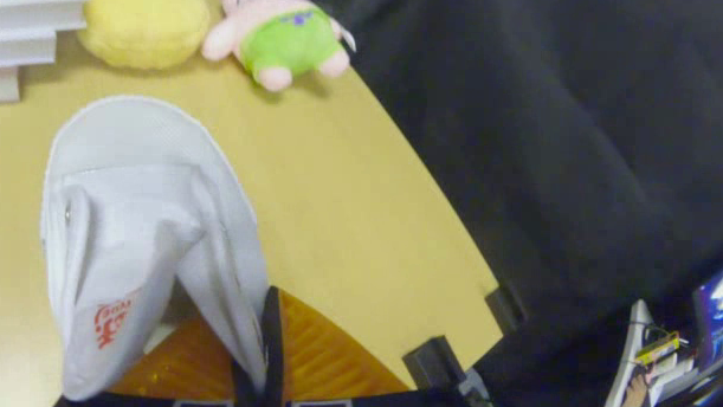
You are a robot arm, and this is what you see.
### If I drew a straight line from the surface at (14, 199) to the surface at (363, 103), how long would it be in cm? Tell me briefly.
roughly 50.1 cm

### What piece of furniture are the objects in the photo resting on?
Table

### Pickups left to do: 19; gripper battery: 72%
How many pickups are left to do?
19 pickups

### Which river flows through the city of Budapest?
The Danube

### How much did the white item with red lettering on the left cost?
I can't tell its price from the photo.

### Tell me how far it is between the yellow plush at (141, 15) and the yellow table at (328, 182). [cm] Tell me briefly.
About 30.9 cm, straight-line.

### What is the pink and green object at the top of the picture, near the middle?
A plush toy

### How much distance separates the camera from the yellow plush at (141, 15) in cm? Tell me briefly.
Close to 32.2 cm.

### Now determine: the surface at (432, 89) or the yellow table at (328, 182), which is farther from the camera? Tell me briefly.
The surface at (432, 89) is further.

